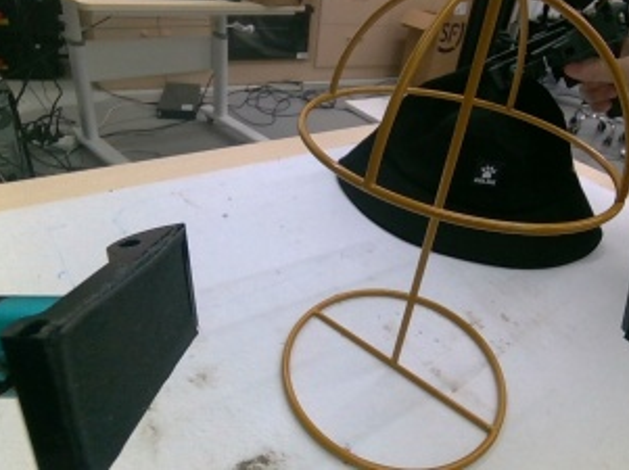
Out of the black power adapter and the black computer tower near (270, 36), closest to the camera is the black power adapter.
